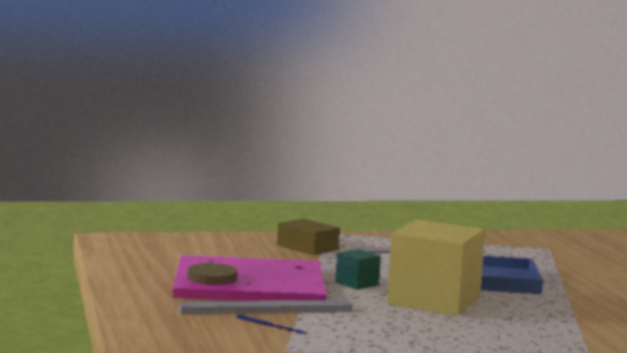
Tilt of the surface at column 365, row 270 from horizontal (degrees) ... 90 degrees
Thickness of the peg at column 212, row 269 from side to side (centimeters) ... 4.1 cm
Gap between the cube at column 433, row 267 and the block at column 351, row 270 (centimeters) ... 2.4 cm
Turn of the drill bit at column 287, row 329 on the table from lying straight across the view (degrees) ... 31 degrees
